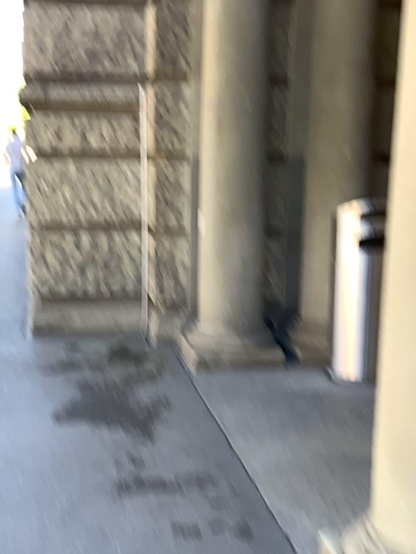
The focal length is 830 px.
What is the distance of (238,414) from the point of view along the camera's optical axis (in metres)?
4.32

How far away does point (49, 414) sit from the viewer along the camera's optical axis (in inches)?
168

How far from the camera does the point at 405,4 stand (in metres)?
2.16

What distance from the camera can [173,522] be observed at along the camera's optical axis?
10.0 feet

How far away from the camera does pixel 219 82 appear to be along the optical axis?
4.93m

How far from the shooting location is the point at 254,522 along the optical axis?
3062 mm

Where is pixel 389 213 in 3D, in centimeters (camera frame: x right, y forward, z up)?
(49, 222, 17)

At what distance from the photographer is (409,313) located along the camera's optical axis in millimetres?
2201

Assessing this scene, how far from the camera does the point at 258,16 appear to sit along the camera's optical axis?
4914 mm

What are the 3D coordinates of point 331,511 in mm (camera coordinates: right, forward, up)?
(477, 3149, -902)

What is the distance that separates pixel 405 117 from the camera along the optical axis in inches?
86.4
